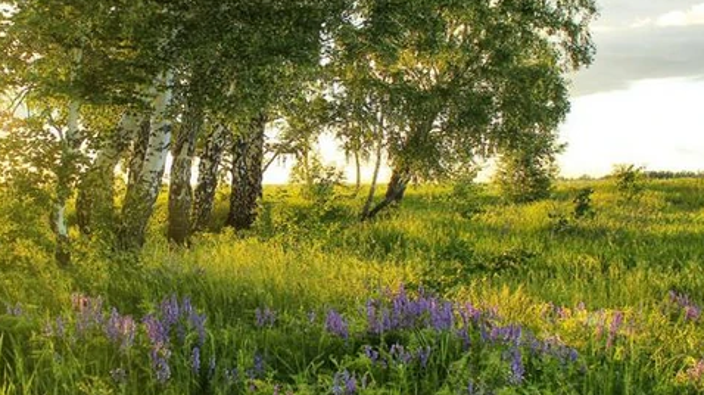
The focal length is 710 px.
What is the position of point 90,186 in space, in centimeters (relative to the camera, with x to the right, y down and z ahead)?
(-299, -13, 803)

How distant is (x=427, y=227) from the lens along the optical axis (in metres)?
15.2

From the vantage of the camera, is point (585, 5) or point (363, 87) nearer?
point (363, 87)

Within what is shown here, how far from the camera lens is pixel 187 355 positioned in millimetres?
4250

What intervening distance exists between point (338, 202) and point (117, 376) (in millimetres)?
12249

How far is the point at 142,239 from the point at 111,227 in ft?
8.55

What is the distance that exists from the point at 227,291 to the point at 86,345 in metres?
2.01

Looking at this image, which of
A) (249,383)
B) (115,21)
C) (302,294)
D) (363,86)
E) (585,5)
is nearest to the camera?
(249,383)

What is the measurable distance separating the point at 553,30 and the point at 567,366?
75.5 feet

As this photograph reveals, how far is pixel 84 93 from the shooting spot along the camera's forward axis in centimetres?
934

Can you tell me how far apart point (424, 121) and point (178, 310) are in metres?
17.0

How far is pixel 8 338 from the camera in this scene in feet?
15.7

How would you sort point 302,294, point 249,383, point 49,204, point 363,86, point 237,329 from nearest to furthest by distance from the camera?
point 249,383
point 237,329
point 302,294
point 49,204
point 363,86

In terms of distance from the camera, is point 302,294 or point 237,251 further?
point 237,251

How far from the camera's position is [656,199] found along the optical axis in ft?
75.6

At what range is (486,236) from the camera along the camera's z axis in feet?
44.8

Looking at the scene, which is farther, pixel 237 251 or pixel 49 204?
pixel 237 251

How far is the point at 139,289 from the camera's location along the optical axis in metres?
6.18

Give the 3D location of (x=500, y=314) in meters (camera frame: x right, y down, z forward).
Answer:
(1.11, 0.89, 5.40)

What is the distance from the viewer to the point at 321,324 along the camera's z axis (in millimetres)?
4828

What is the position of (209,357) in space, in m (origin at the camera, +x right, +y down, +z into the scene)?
(-0.88, 0.99, 4.34)

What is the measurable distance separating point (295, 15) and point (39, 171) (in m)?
5.57

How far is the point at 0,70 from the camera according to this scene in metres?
11.7
